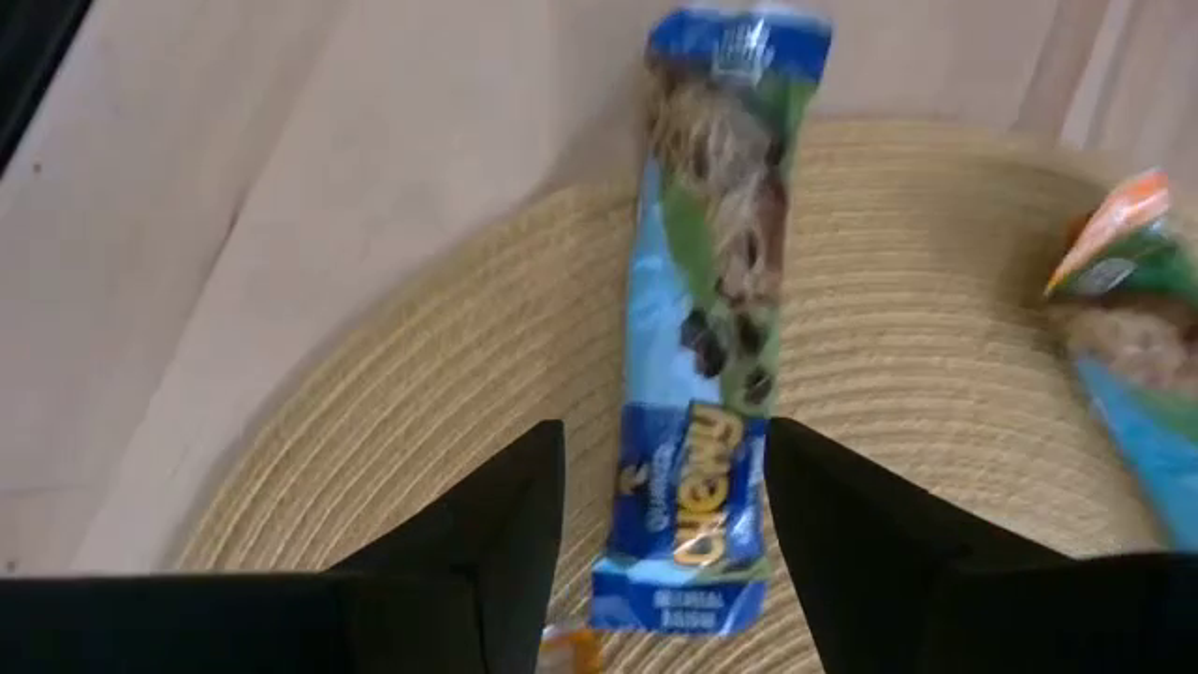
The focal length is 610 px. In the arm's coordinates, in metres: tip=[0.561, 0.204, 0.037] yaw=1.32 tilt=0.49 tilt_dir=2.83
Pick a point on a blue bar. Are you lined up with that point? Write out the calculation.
Blue bar: pixel (712, 356)
Where the gripper would land: (649, 439)
Offset right in the picture ≈ 0.013 m
Offset up in the picture ≈ 0.017 m
Picture right, in the arm's axes = (cos(yaw), sin(yaw)) = (cos(1.32), sin(1.32)) = (0.248, 0.969)
Picture up, in the arm's axes = (-sin(yaw), cos(yaw)) = (-0.969, 0.248)
Move = offset right × picture right + offset up × picture up = 0.013 × (0.248, 0.969) + 0.017 × (-0.969, 0.248) = (-0.013, 0.017) m
New position = tip + move = (0.561, 0.204) + (-0.013, 0.017) = (0.548, 0.221) m
Distance to move = √((-0.013)² + 0.017²) = 0.021 m
Lined up (within 0.02 m)? 0.021 ≥ 0.02, so no
